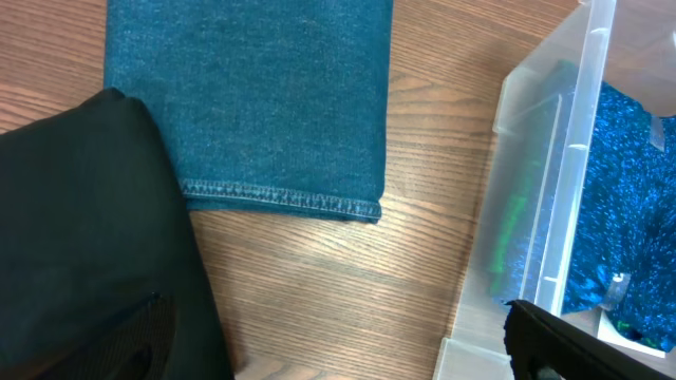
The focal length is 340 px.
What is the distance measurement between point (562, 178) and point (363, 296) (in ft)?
0.584

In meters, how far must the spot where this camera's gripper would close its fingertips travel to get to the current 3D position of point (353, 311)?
0.215

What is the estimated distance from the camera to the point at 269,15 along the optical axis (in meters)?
0.267

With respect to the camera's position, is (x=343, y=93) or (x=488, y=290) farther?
(x=488, y=290)

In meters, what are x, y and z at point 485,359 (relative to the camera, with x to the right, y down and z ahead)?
(0.117, 0.135, 0.273)

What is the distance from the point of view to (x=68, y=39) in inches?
11.63

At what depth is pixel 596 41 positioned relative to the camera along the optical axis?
0.696 ft

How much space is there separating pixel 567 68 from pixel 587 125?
5.5cm

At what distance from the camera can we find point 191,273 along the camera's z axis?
238 mm

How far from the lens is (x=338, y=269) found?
0.986 ft

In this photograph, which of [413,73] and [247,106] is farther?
[413,73]

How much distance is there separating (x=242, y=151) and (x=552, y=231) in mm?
210

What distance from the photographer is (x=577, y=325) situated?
0.323 m

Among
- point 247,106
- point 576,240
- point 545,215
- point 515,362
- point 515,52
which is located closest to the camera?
point 515,362

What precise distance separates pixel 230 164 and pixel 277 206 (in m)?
0.046

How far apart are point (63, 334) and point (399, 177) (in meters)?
0.276

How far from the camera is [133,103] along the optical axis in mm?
218

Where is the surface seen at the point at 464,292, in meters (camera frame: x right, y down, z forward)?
(0.114, 0.094, 0.314)

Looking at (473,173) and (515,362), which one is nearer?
(515,362)

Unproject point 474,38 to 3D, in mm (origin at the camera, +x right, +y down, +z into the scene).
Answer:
(142, -160, 357)

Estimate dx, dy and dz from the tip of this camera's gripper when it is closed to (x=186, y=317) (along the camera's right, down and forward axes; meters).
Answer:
(-0.105, 0.053, 0.140)

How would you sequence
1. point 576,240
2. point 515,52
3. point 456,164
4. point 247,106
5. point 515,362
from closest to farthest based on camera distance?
point 515,362 < point 247,106 < point 576,240 < point 456,164 < point 515,52

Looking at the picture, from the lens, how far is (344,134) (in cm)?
26.5

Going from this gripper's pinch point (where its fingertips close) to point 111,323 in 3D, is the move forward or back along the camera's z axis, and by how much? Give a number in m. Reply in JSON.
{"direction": "back", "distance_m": 0.023}

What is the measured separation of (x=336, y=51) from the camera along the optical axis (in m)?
0.268

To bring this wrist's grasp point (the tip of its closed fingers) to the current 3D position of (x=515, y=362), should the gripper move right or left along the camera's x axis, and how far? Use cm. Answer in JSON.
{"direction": "right", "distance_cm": 4.7}

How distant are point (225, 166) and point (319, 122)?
0.252 ft
